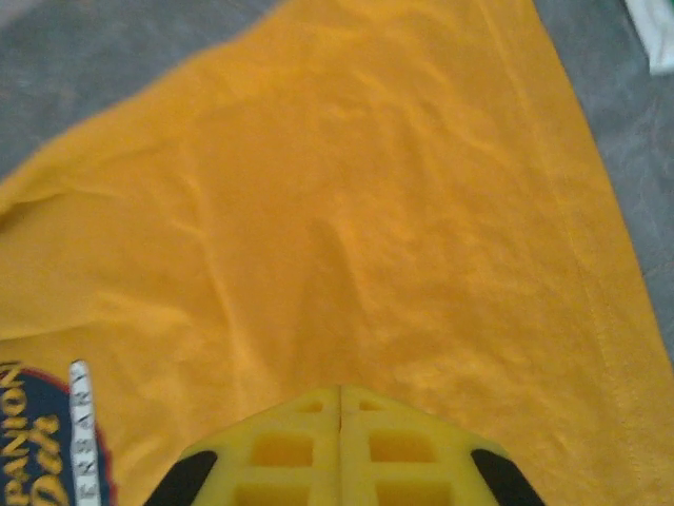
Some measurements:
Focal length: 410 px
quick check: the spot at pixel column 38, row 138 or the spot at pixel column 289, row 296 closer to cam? the spot at pixel column 289, row 296
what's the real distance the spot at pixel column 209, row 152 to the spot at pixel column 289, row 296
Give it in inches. 3.9 inches
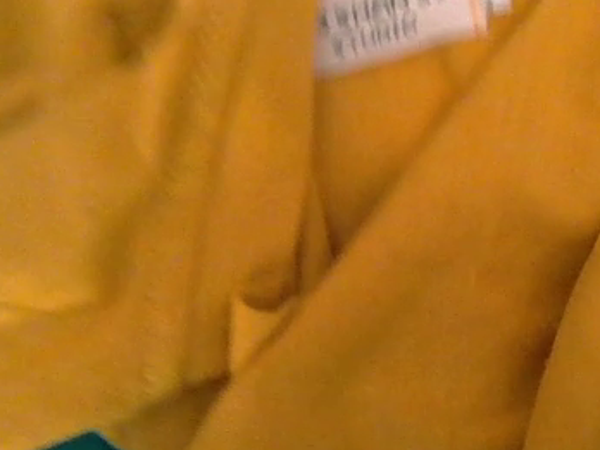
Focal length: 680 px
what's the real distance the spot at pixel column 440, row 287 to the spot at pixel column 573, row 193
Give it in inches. 1.2 inches
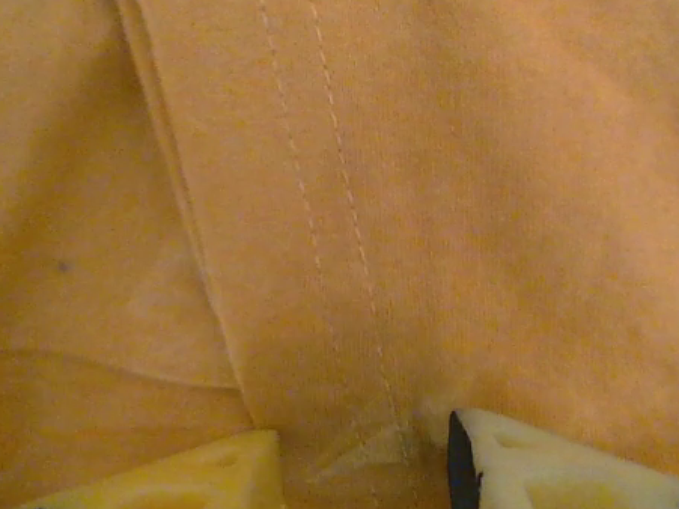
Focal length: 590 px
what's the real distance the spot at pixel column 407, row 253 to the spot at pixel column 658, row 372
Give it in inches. 1.9 inches
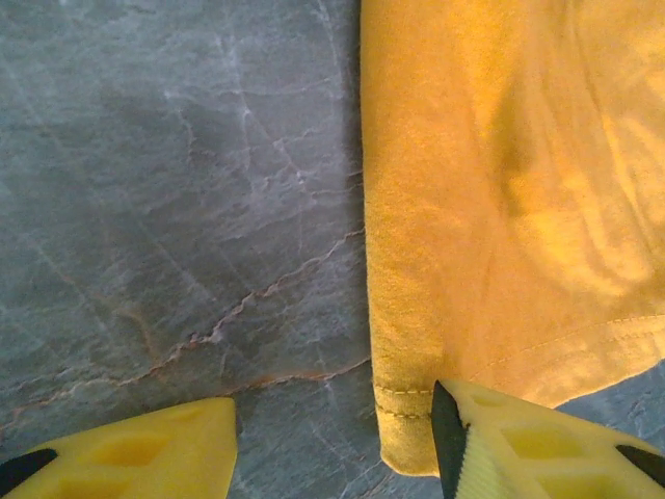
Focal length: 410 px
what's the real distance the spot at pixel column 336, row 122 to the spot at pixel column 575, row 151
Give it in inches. 2.8 inches
